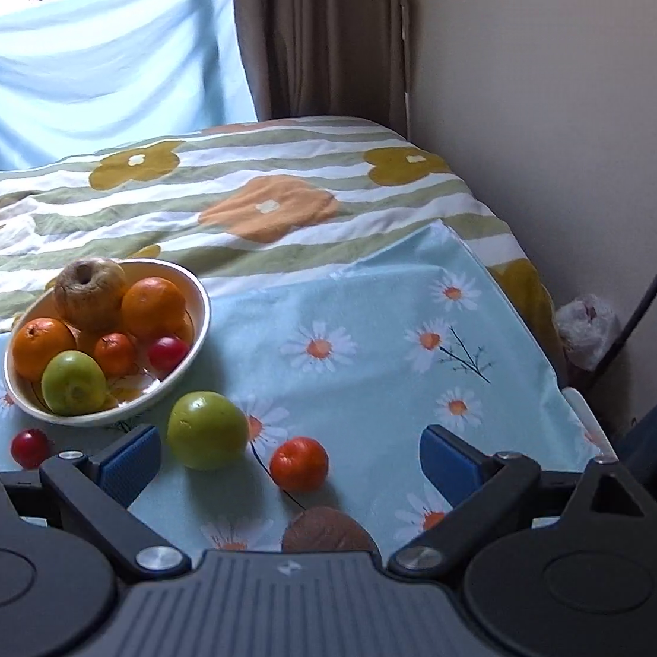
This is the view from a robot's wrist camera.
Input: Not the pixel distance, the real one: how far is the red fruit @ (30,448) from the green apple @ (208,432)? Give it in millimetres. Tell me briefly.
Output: The distance is about 151 mm.
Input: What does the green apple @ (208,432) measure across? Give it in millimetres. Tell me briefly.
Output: About 54 mm.
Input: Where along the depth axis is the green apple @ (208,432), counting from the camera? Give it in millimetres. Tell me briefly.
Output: 276 mm.
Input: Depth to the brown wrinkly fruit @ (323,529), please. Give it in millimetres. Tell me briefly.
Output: That's 233 mm.
